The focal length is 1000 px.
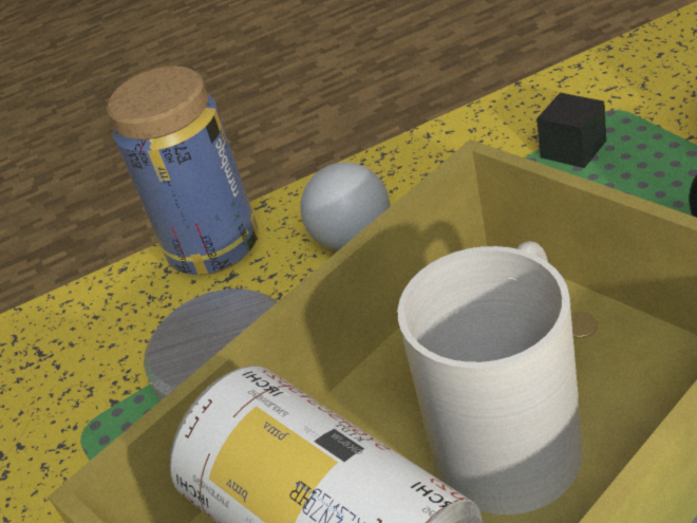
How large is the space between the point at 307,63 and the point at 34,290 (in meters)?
0.77

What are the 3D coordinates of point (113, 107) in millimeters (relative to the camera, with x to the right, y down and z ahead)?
(-140, -92, 588)

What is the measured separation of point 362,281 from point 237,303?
0.08 m

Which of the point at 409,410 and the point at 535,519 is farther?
the point at 409,410

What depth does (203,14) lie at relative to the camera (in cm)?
241.6

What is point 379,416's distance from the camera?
1.737 ft

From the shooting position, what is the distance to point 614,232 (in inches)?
20.62

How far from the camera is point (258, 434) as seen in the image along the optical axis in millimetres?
399

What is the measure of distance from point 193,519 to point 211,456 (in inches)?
4.54

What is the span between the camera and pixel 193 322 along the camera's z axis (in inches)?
22.30

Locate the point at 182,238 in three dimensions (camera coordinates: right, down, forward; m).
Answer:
(-0.105, -0.015, 0.626)

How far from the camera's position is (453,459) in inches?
17.97

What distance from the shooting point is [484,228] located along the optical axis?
60.3 centimetres

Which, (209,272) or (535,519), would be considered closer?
(535,519)

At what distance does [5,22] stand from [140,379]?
2.30 m

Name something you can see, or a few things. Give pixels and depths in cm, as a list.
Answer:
- ball (341, 203): 60.0 cm
- coin (583, 324): 54.6 cm
- can (312, 480): 38.1 cm
- jar (183, 169): 59.2 cm

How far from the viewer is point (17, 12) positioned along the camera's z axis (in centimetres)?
266.5
